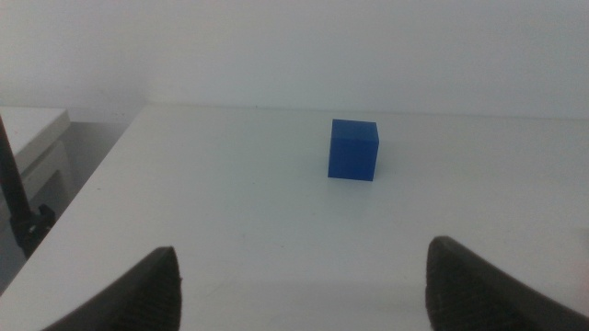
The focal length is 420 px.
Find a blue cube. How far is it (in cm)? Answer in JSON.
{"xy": [353, 150], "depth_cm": 44.4}
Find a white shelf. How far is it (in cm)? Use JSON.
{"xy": [31, 138], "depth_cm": 53.8}
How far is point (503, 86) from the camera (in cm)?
61.9
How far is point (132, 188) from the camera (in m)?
0.44
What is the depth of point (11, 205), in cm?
45.5
